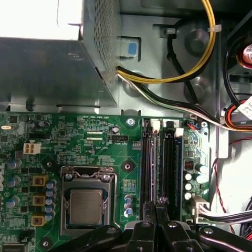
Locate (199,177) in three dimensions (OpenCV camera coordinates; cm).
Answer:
(7.0, 4.9, 19.2)

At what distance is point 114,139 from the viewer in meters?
0.204

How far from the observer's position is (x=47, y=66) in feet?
0.298

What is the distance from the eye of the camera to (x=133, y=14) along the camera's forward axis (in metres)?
0.222

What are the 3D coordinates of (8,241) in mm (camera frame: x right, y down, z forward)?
(-110, 109, 202)

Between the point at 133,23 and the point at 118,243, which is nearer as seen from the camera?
the point at 118,243

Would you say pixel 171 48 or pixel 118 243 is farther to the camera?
pixel 171 48

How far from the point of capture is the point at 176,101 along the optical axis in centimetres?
20.2

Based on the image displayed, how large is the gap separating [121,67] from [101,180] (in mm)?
107

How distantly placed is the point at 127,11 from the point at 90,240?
8.40 inches

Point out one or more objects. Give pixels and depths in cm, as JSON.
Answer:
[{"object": "silver processor", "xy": [86, 205], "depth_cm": 19.6}]

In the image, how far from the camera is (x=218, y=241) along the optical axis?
3.21 inches

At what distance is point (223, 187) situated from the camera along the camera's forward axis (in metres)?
0.210

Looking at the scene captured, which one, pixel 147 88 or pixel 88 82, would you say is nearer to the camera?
pixel 88 82

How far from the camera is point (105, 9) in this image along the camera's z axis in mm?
112

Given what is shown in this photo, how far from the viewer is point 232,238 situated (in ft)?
0.268

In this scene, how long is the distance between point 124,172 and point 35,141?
0.299 ft

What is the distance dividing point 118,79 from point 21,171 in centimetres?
13.0
